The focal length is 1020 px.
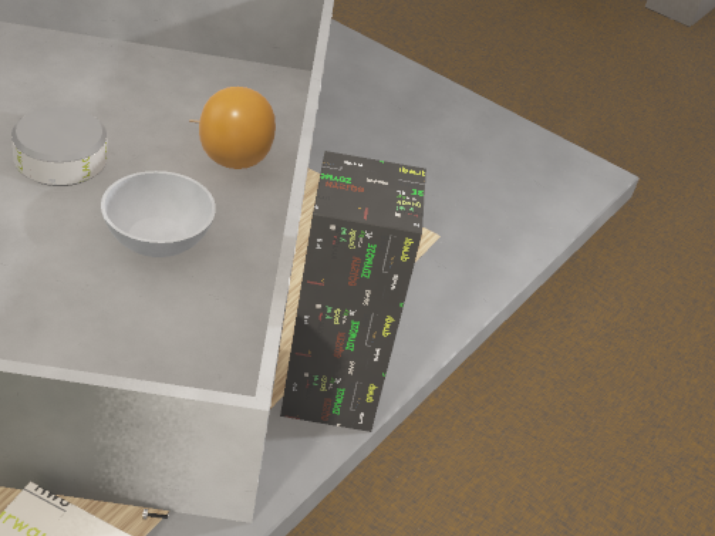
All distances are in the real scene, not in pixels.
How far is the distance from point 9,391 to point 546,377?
1.278 meters

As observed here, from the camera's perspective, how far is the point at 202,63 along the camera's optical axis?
1.116 meters

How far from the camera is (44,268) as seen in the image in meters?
0.845

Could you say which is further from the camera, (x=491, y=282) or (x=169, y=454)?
(x=491, y=282)

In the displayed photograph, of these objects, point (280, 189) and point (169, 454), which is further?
point (280, 189)

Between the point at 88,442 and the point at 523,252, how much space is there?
0.470 metres

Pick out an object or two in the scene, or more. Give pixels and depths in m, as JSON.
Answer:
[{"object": "box", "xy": [353, 289], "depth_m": 0.678}, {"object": "bowl", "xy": [158, 212], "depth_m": 0.910}]

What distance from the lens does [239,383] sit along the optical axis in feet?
2.579

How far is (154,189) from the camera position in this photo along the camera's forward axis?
0.907 metres

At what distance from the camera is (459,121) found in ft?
3.652

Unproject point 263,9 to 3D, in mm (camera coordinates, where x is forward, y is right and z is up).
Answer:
(1091, -101, 278)

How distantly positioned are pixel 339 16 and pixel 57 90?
1666 millimetres

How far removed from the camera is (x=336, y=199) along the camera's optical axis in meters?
0.653

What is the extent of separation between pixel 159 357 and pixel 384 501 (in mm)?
813

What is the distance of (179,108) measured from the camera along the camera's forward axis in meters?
1.045

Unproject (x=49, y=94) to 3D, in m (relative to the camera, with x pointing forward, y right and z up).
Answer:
(1.029, -0.314, 0.177)

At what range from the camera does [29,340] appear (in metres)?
0.785
